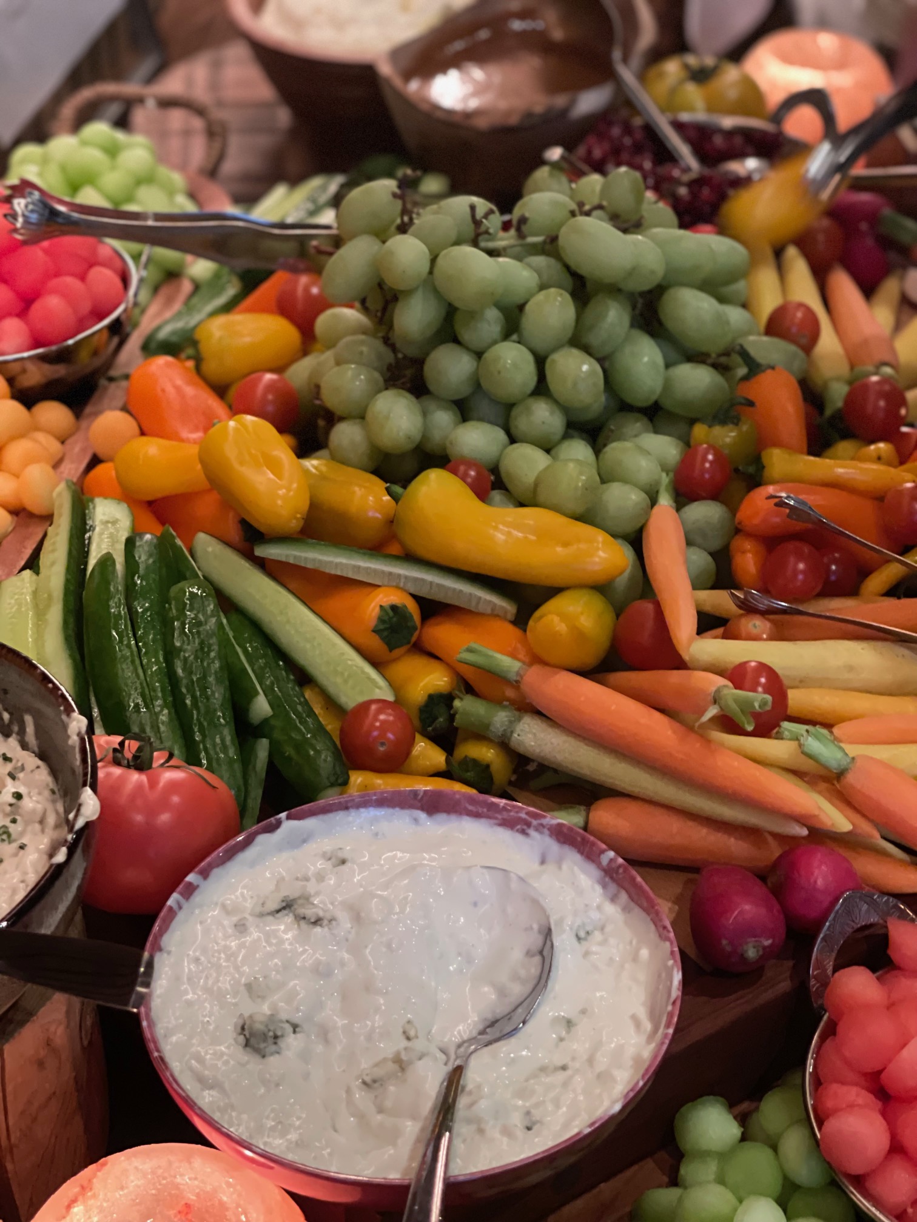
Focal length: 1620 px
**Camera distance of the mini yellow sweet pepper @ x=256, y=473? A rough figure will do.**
57cm

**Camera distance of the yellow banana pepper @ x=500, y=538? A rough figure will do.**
57cm

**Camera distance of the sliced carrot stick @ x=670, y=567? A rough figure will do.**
56cm

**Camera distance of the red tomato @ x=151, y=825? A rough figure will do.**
49cm

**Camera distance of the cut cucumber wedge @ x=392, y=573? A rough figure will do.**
58cm

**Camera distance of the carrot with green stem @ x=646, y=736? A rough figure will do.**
53cm

